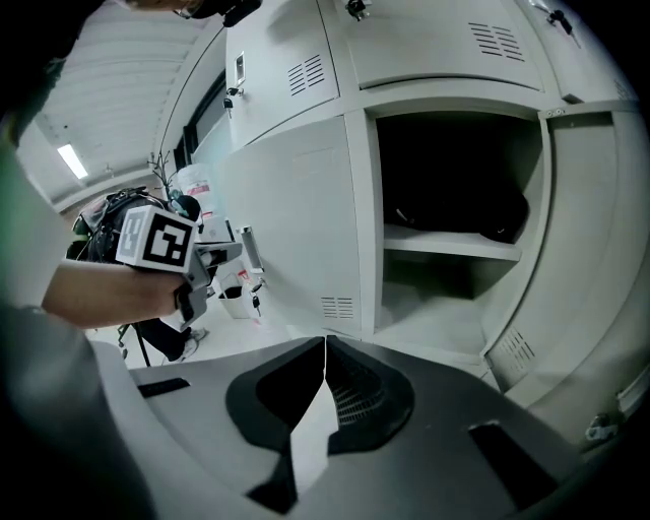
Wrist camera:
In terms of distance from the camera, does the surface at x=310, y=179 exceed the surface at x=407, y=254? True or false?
false

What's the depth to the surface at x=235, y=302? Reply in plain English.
It's about 1088 mm away.

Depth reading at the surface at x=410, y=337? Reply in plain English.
Somewhere near 298 mm.

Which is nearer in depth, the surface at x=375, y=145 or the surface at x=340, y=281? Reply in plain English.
The surface at x=375, y=145 is closest.

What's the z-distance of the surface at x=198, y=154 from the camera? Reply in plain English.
Somewhere near 1659 mm.

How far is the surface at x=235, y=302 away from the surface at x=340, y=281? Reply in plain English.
Around 1115 mm, point to point.

